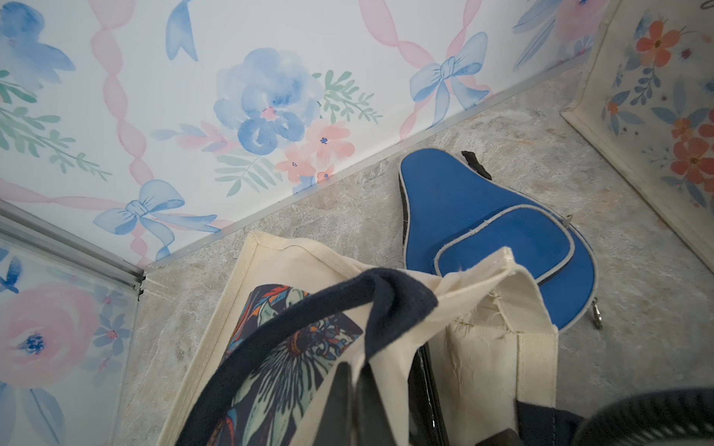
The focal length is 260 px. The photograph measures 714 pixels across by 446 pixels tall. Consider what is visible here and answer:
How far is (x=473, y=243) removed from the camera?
0.997ft

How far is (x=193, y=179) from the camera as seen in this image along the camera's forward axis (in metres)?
0.419

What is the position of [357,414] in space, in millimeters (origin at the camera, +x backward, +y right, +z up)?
(-69, 0, -49)

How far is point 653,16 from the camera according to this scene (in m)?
0.265

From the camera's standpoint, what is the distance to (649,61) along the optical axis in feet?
0.911

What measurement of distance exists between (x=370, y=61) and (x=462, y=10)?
0.151 meters

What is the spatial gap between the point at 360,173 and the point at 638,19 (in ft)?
1.203

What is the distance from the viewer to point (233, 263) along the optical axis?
428mm

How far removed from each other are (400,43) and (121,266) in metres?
0.610

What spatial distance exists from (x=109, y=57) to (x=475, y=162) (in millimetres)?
470

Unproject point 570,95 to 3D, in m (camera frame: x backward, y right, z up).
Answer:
(-0.436, 0.357, 0.199)

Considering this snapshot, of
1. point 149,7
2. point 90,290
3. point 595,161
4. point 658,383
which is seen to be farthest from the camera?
point 90,290

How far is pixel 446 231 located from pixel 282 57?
0.306m

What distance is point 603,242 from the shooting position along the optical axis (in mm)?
304

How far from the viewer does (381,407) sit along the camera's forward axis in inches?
2.71

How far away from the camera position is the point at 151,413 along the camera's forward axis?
33.1 cm

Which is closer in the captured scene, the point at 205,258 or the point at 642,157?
the point at 642,157

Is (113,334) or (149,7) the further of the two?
(113,334)

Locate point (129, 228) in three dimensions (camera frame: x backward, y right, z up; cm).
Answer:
(-44.0, -39.5, -1.0)

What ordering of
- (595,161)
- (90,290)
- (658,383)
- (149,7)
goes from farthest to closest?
(90,290), (595,161), (149,7), (658,383)

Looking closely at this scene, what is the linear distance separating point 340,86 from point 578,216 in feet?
1.201

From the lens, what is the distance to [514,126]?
1.420 feet
